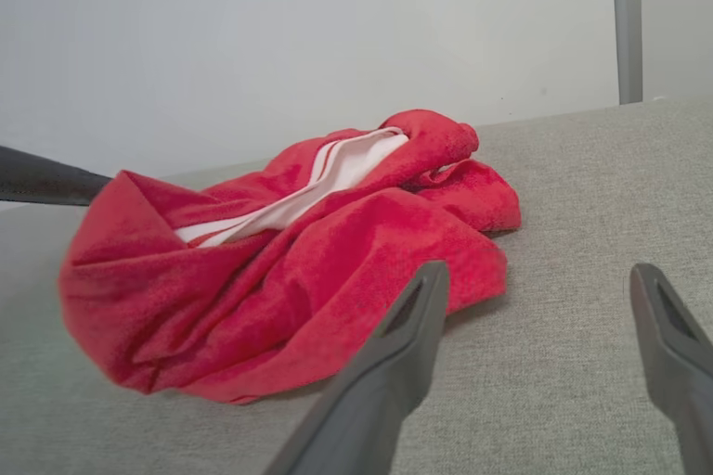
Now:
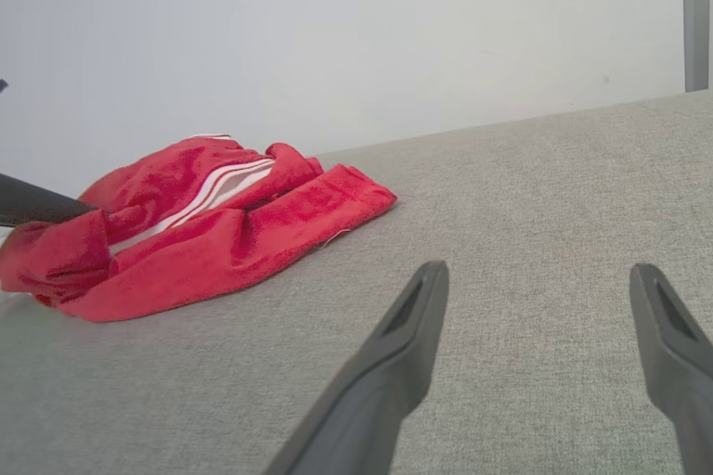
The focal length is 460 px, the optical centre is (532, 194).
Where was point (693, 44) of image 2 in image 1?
[626, 59]
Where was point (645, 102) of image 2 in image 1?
[572, 115]
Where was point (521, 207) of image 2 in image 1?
hidden
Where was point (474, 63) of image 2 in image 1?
[413, 73]
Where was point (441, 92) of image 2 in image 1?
[380, 101]
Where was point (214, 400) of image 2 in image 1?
[116, 416]
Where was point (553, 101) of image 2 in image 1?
[493, 111]
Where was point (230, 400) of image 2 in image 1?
[132, 415]
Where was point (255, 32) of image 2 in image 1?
[184, 36]
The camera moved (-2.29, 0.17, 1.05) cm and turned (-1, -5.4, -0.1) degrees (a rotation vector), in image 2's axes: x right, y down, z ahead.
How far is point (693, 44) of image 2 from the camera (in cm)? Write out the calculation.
In image 1: (626, 59)
Lens distortion: small
Corrected for the turn = (626, 59) rotated by (1, 5.4, 0.1) degrees = (673, 47)
Disparity in x = 673 - 693 = -20 px
Pixels from centre = 673 - 532 = 141 px
Depth = (focal length * move right - pixels from centre * move ahead) / disparity = (460 * (-2.29) - 141 * 1.05) / (-20) = (-1053.4 - 148.05) / (-20) = -1201.45 / (-20) = 60.1 cm
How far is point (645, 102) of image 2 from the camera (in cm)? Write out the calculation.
In image 1: (572, 115)
Lens distortion: small
Corrected for the turn = (572, 115) rotated by (1, 5.4, 0.1) degrees = (617, 106)
Disparity in x = 617 - 645 = -28 px
Pixels from centre = 617 - 532 = 85 px
Depth = (focal length * move right - pixels from centre * move ahead) / disparity = (460 * (-2.29) - 85 * 1.05) / (-28) = (-1053.4 - 89.25) / (-28) = -1142.65 / (-28) = 40.8 cm
